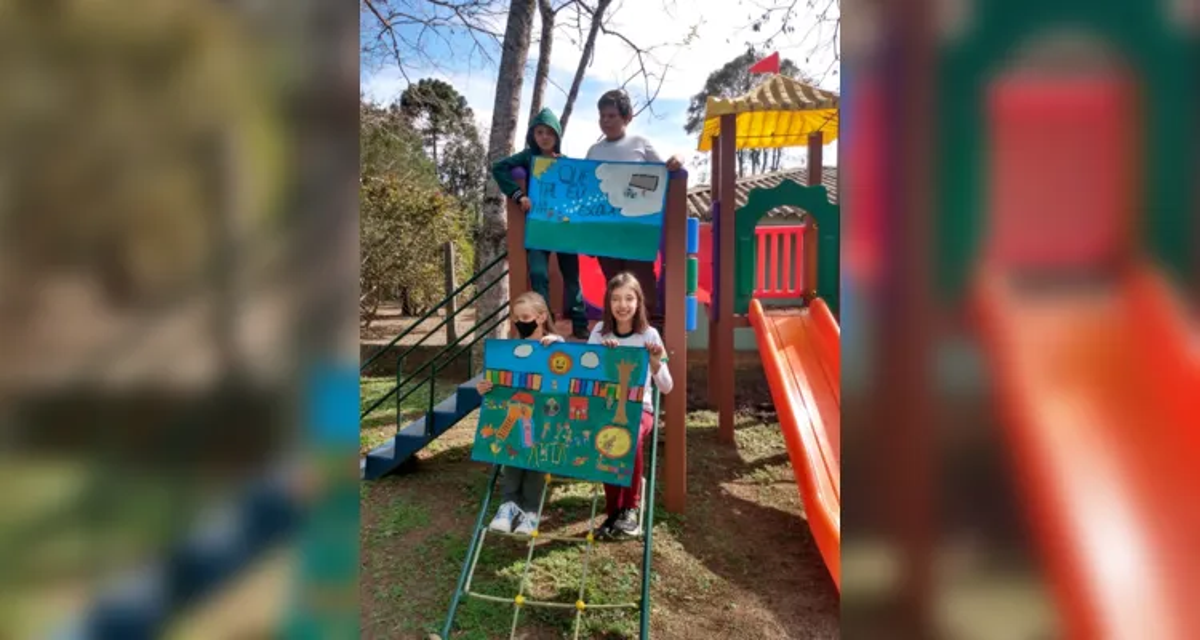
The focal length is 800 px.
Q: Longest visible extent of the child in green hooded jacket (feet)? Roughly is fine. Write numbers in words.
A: Four feet
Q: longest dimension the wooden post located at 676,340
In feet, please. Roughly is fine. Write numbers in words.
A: Six feet
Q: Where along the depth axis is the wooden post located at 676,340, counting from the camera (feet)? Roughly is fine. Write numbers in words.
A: Fourteen feet
